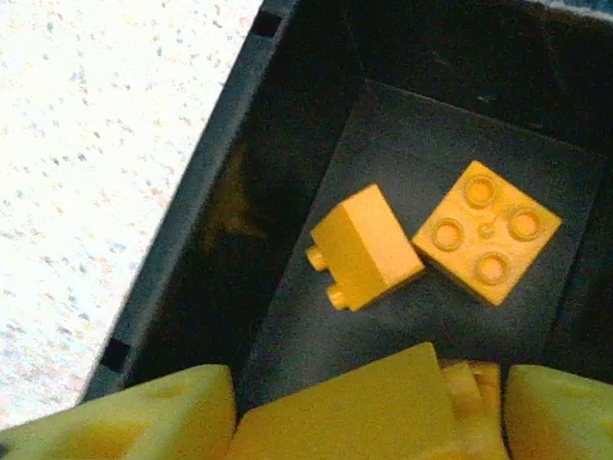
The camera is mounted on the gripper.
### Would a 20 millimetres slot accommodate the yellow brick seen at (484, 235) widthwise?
no

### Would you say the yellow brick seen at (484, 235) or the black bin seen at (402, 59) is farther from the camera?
That's the black bin.

